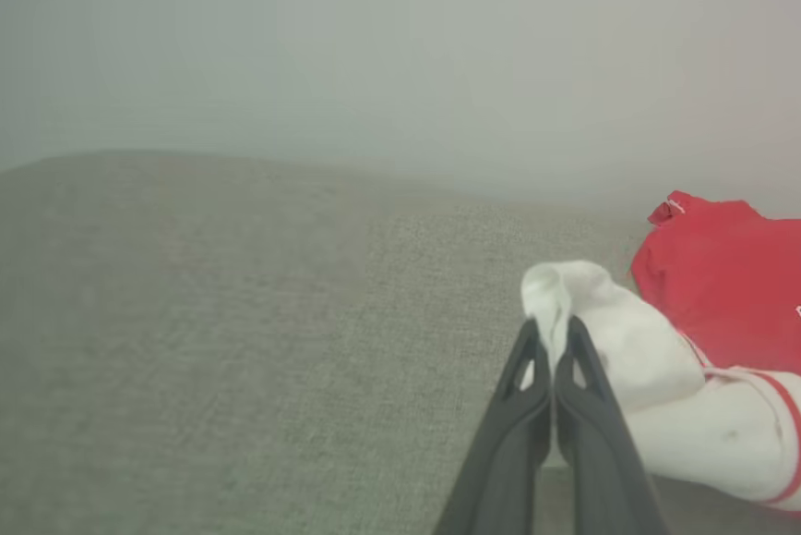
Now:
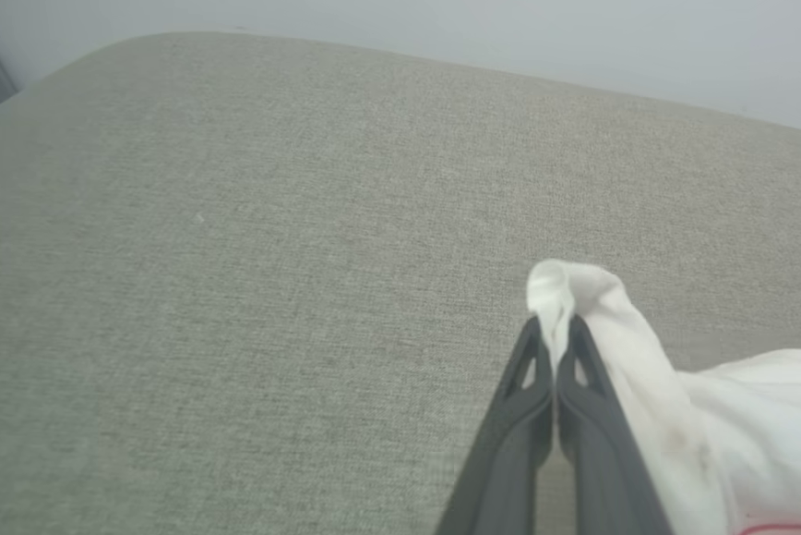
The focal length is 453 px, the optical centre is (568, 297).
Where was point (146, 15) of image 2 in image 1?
[113, 105]
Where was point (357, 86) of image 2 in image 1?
[334, 274]
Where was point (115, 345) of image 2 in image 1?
out of view
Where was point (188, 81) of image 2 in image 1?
[79, 272]
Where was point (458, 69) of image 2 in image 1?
[484, 225]
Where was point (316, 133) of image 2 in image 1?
[244, 402]
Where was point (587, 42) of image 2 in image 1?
[643, 159]
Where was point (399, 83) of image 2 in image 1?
[398, 263]
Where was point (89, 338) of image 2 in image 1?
out of view
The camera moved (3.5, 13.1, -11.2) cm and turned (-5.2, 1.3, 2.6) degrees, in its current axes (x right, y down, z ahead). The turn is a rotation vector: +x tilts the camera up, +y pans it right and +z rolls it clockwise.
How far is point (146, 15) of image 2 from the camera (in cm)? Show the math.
Same point in image 1: (113, 105)
Lens distortion: too large to triangulate
Depth ~ 50.5 cm
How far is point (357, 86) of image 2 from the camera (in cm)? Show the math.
Same point in image 1: (334, 274)
Lens distortion: small
With the camera's turn undone = (334, 274) rotated by (5.2, -1.3, -2.6) degrees = (317, 243)
Disparity in y = 243 - 86 = 157 px
Pixels from centre = 243 - 297 = -54 px
Depth = (focal length * move down - pixels from centre * move ahead) / disparity = (453 * 13.1 - (-54) * (-11.2)) / 157 = (5934.3 - 604.8) / 157 = 5329.5 / 157 = 33.9 cm
